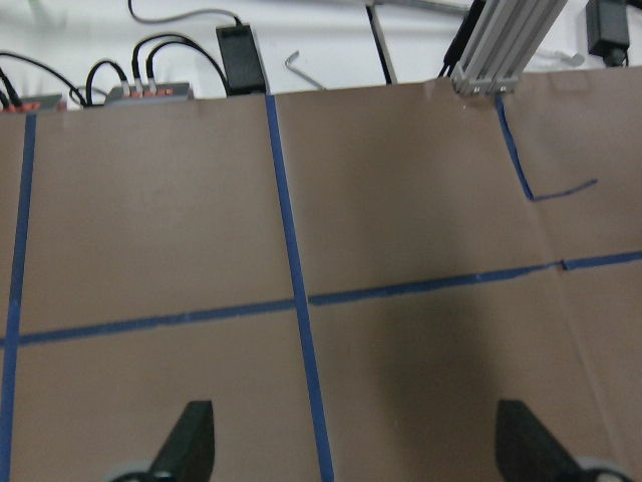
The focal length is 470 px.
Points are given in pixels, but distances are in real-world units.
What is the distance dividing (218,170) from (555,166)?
12.41 inches

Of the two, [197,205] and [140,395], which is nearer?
[140,395]

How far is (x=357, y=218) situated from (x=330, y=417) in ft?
0.554

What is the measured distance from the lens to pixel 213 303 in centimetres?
38.9

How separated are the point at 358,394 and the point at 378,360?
3.1 centimetres

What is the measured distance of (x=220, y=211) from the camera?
410mm

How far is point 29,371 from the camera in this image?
36.9 centimetres

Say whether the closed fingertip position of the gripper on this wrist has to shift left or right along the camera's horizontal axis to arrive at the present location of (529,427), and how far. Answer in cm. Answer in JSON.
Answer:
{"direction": "right", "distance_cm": 4.3}

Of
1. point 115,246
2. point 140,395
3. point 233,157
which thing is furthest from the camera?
point 233,157

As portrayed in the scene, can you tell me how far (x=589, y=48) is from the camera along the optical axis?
0.518 m

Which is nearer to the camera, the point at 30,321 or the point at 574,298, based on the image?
the point at 30,321

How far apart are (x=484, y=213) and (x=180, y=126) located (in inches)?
11.41

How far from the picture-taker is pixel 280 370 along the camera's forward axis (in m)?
0.379

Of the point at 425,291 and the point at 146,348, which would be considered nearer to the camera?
the point at 146,348

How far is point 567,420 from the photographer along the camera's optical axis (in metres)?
0.382

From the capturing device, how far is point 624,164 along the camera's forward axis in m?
0.445

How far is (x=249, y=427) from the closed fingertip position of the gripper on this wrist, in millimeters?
236

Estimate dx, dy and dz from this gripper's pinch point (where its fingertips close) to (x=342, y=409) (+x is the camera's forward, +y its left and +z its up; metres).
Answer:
(0.214, -0.003, -0.076)

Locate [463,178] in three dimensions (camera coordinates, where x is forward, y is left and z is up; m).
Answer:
(0.431, -0.130, 0.060)

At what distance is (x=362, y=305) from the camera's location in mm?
396

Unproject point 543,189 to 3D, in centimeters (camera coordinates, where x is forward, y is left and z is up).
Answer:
(43.3, -20.5, 5.0)

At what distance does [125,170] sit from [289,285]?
18.0 centimetres

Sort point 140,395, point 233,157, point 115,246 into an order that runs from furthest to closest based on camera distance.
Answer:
point 233,157 → point 115,246 → point 140,395

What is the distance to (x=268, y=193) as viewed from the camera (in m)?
0.417

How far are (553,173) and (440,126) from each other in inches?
4.50

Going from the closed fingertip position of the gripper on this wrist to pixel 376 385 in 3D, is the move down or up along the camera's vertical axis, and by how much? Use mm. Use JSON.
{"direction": "down", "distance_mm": 59}

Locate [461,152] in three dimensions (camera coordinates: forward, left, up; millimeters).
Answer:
(438, -130, 85)
